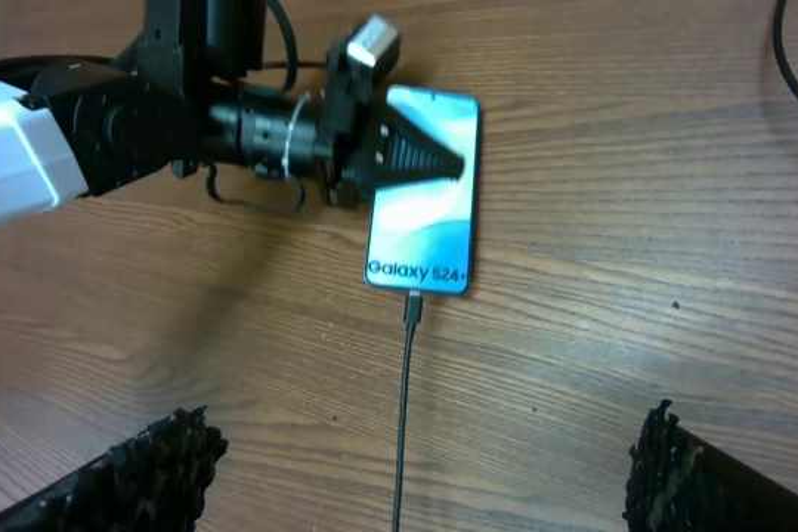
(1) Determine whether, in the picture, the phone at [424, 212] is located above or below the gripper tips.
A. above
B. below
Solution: A
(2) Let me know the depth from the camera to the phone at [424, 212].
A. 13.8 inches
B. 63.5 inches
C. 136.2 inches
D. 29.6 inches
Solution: A
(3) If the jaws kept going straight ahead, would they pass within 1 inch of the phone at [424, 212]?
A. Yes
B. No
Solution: B
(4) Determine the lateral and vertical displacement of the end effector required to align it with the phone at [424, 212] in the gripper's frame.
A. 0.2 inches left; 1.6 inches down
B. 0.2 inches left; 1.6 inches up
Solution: A
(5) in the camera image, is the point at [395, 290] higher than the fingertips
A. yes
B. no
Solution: A
